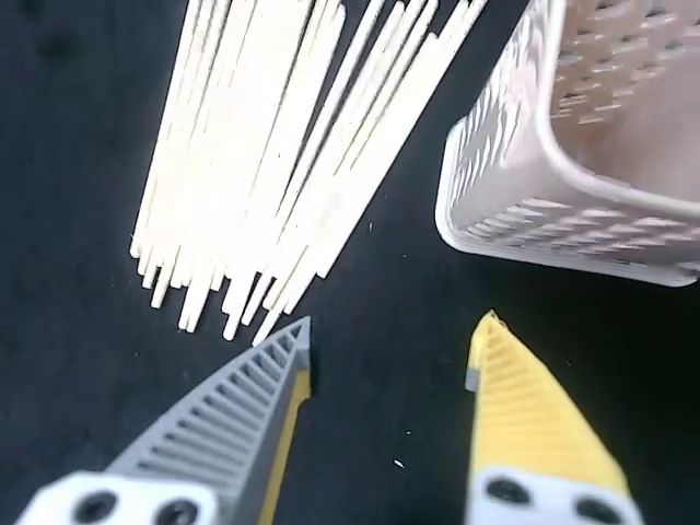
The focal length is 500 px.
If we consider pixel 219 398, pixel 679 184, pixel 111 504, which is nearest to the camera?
pixel 111 504

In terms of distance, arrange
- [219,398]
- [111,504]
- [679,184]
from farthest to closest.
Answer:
[679,184] → [219,398] → [111,504]

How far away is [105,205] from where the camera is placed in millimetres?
280

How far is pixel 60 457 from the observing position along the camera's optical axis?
0.271 m

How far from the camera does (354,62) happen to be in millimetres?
281

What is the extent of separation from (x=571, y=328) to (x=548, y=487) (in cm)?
21.5

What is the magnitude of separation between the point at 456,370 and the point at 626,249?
108 millimetres

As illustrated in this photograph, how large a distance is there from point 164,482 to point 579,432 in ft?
0.231

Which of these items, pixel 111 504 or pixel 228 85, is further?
pixel 228 85

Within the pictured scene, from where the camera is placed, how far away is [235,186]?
277 mm

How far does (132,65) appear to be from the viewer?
285 mm

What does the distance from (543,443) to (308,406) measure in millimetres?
195

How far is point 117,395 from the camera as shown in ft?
0.893

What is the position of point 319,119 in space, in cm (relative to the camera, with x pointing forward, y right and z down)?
(27.9, -1.0, -7.6)

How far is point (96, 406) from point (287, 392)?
0.209 m

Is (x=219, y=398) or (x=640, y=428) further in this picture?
(x=640, y=428)

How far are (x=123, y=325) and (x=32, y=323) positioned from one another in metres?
0.051

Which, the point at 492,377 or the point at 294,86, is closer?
the point at 492,377

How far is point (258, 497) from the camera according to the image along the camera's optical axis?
0.087 metres

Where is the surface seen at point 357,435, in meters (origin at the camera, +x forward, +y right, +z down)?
(0.267, 0.010, 0.096)

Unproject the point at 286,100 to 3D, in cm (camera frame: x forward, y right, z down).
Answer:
(28.0, -2.9, -8.8)

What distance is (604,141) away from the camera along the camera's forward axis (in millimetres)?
246

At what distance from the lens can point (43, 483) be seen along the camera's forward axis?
0.886 ft
